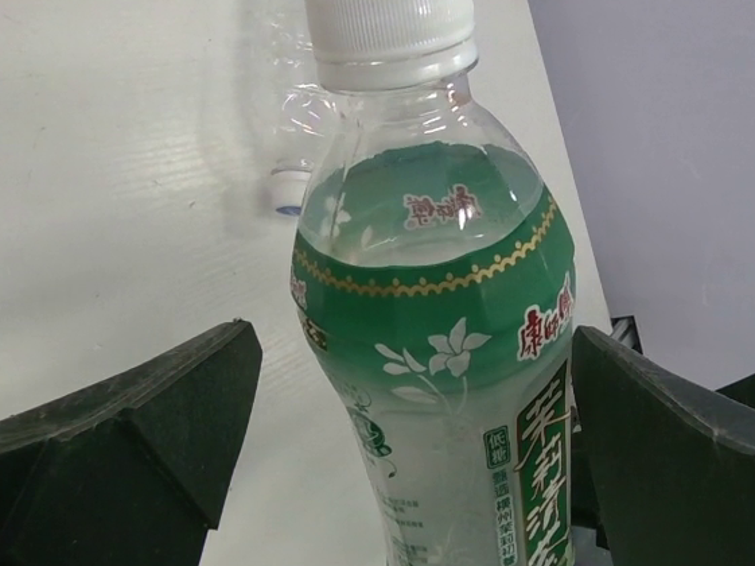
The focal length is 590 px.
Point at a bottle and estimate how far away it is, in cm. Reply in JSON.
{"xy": [432, 255], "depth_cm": 10.8}
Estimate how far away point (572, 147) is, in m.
0.733
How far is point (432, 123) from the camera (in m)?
0.115
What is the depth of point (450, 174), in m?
0.113
